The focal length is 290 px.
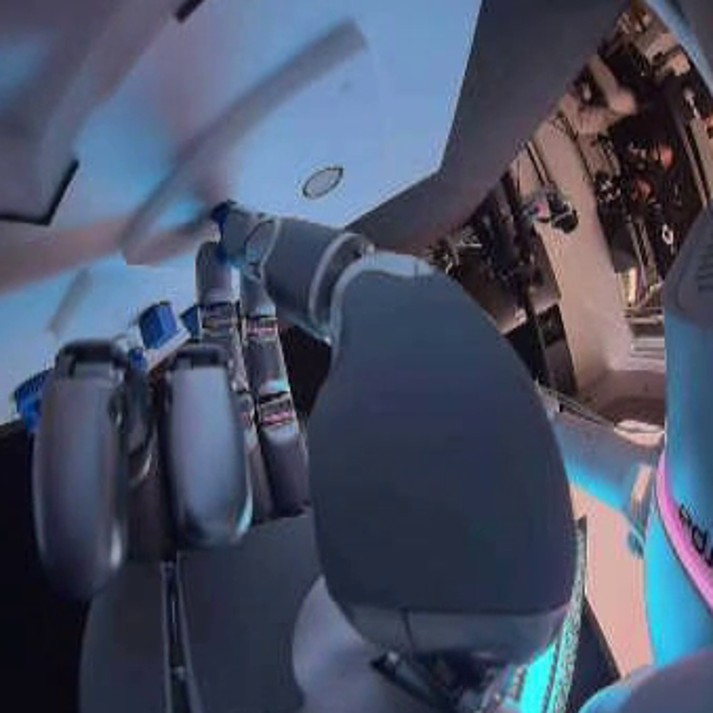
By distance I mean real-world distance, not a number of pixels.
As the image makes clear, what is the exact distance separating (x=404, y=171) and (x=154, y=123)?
16.9 cm

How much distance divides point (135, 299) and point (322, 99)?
128 mm

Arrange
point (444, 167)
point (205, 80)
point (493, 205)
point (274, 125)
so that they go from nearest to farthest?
1. point (205, 80)
2. point (274, 125)
3. point (444, 167)
4. point (493, 205)

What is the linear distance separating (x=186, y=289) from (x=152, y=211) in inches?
3.14

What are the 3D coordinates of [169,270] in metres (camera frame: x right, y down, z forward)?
(-0.097, -0.036, 0.124)

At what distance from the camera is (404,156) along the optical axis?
164mm

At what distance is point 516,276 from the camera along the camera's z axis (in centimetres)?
59.6

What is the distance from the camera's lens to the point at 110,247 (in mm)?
82

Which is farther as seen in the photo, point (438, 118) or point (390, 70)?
point (438, 118)

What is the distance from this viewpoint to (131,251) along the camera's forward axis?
0.088 metres

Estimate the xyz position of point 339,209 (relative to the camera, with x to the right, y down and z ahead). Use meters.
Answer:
(-0.010, -0.081, 0.184)

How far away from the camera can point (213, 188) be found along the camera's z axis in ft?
0.293

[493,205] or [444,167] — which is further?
[493,205]

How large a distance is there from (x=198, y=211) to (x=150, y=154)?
0.106ft

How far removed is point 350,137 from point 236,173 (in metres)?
0.054

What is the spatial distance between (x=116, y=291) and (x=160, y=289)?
2.7cm

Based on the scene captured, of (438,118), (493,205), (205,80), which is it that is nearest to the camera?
(205,80)

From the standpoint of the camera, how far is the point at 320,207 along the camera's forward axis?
0.537 feet

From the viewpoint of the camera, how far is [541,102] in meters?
0.172

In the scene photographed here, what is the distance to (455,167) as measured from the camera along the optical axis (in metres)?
0.232

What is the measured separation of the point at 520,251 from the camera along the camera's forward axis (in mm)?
578

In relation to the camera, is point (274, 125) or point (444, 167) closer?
point (274, 125)

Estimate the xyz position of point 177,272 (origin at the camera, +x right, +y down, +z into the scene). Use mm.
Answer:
(-96, -37, 131)
